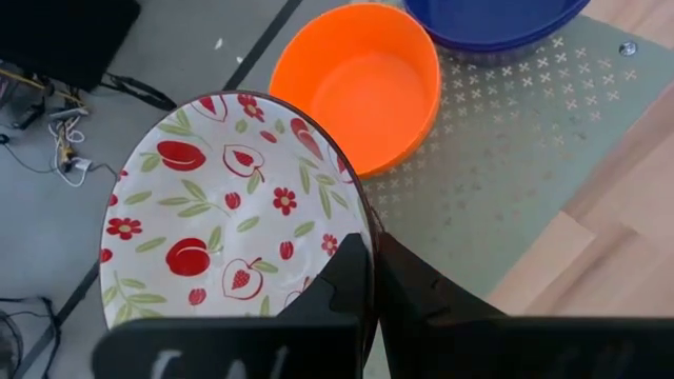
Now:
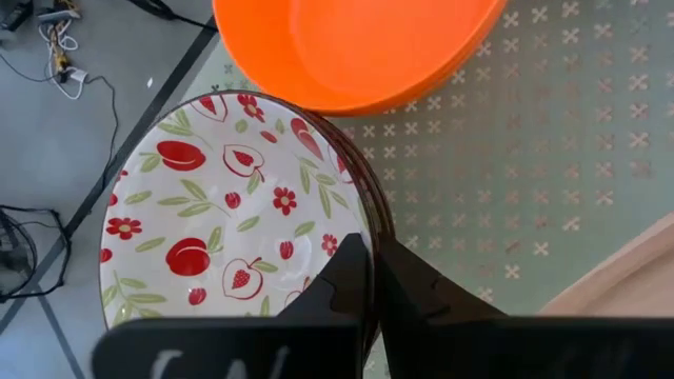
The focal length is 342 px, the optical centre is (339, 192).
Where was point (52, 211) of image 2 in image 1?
[44, 299]
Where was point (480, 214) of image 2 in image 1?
[445, 234]
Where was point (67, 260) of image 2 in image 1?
[55, 352]
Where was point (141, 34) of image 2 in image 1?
[145, 124]
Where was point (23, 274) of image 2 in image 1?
[5, 372]
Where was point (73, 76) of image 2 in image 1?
[77, 165]
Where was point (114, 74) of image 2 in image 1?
[117, 161]
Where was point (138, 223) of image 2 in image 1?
moved
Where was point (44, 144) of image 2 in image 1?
[42, 232]
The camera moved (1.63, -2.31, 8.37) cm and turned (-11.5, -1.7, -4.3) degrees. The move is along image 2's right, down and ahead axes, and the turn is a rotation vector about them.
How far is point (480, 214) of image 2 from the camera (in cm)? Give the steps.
In image 1: (445, 234)
Lens distortion: small
Without the rotation = (445, 234) rotated by (11.5, 1.7, 4.3) degrees = (455, 173)
Parallax in y = 173 - 214 = -41 px
Pixels from centre = 173 - 192 = -19 px
Depth = (focal length * move down - pixels from centre * move ahead) / parallax = (342 * (-2.31) - (-19) * 8.37) / (-41) = (-790.02 - (-159.03)) / (-41) = -630.99 / (-41) = 15.4 cm
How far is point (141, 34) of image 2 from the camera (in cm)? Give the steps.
In image 1: (145, 124)
Lens distortion: small
Without the rotation = (145, 124) rotated by (11.5, 1.7, 4.3) degrees = (154, 35)
Parallax in x = 154 - 141 = 13 px
Pixels from centre = 154 - 339 = -185 px
Depth = (focal length * move right - pixels from centre * move ahead) / parallax = (342 * 1.63 - (-185) * 8.37) / 13 = (557.46 - (-1548.45)) / 13 = 2105.91 / 13 = 162.0 cm
